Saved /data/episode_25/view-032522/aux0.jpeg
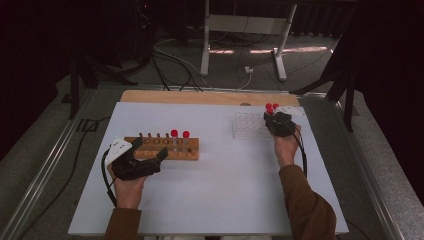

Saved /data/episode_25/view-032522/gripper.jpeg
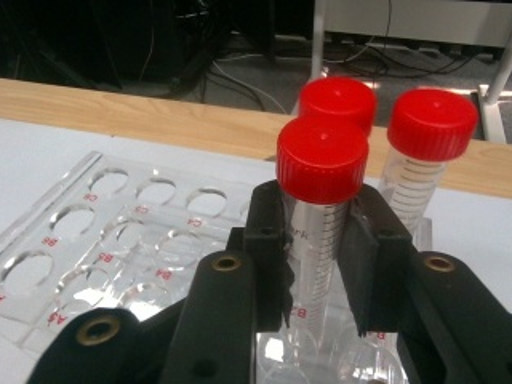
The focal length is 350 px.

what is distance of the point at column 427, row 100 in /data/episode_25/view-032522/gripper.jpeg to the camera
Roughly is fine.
9 centimeters
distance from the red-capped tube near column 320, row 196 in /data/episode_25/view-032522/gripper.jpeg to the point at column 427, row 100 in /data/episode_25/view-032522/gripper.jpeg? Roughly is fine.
5 centimeters
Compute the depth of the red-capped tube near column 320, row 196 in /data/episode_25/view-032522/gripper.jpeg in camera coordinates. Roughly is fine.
7 centimeters
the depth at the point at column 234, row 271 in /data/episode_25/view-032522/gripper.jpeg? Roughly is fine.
7 centimeters
